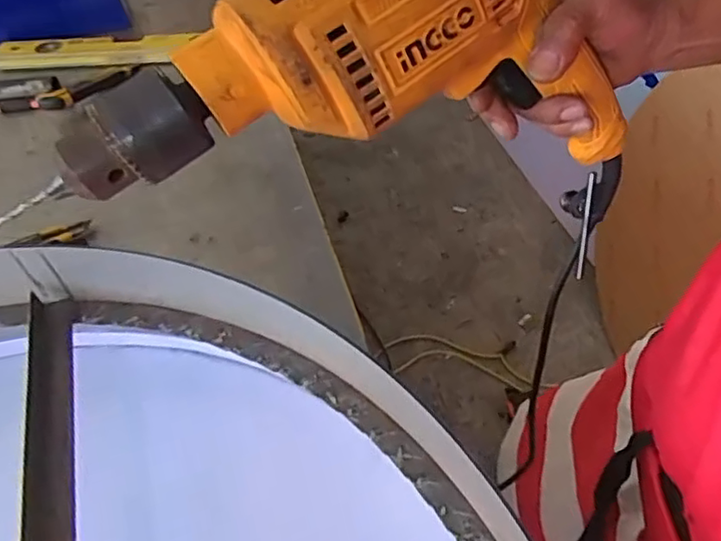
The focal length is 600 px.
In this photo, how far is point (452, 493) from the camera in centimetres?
46.7

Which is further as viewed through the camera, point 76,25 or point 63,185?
point 76,25

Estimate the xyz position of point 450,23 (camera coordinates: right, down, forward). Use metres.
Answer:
(0.042, -0.116, 0.269)

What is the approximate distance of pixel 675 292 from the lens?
1039 millimetres

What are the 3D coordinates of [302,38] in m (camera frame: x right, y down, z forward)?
(-0.024, -0.097, 0.249)

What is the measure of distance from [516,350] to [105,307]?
102.2cm

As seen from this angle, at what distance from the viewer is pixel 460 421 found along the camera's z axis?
4.506ft

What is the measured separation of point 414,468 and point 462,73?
310 mm

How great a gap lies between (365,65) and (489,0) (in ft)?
0.242

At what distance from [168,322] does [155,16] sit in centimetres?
77.8

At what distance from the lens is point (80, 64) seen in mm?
987

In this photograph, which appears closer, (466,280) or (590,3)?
(590,3)

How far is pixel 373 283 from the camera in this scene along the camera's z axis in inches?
63.10

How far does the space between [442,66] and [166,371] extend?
0.474m

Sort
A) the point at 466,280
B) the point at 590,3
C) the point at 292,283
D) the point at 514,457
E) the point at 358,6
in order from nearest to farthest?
the point at 358,6 < the point at 590,3 < the point at 292,283 < the point at 514,457 < the point at 466,280

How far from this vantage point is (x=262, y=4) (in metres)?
0.245

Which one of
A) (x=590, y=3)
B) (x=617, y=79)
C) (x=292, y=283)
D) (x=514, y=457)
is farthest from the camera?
(x=514, y=457)

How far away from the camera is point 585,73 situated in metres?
0.333

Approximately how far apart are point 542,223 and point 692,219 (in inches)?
25.00

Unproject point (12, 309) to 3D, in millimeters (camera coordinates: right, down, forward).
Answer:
(-307, 30, 610)

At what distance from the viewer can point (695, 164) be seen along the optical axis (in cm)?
97.2

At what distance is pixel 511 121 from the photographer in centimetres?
33.2

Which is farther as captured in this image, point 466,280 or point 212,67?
point 466,280
